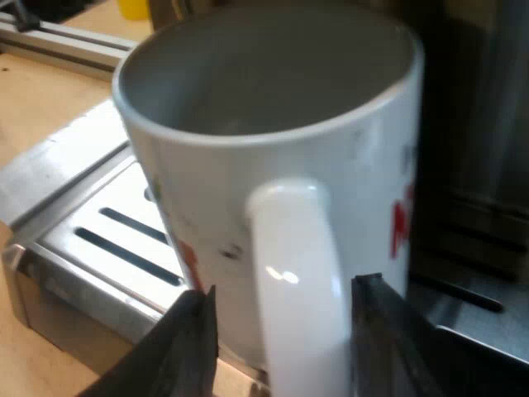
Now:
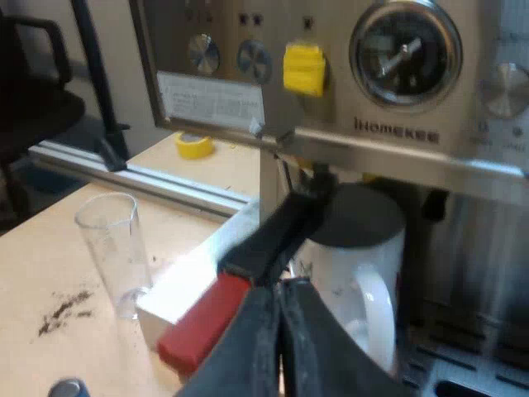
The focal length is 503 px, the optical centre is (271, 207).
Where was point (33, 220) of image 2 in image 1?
out of view
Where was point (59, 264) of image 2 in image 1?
out of view
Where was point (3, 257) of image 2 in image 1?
out of view
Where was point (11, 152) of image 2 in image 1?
out of view
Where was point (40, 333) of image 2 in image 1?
out of view
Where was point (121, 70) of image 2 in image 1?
out of view
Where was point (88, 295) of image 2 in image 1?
out of view
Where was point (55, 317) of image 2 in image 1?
out of view
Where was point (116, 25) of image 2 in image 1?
out of view
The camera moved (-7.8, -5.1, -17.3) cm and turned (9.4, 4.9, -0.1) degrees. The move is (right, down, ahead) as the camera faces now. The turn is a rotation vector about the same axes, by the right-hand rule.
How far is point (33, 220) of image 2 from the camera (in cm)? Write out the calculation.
Match in image 1: out of view, so can't triangulate
Depth ≈ 65.4 cm
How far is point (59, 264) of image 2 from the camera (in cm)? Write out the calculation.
Match in image 1: out of view, so can't triangulate
Depth ≈ 57.5 cm
